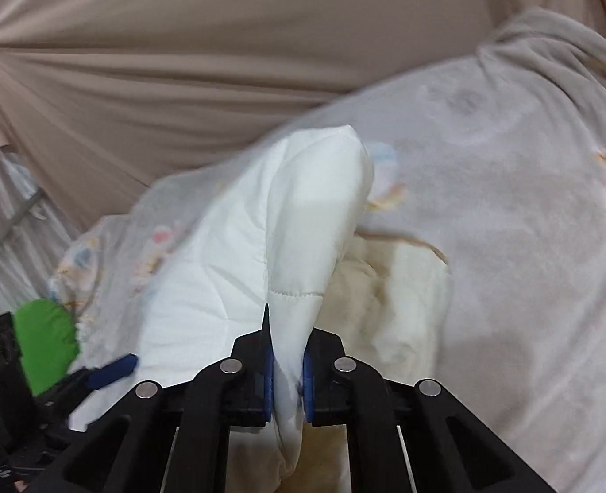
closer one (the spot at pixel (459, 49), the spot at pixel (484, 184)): The spot at pixel (484, 184).
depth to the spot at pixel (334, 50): 43 centimeters.
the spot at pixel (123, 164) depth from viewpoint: 72 centimeters.
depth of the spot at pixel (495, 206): 23 centimeters.
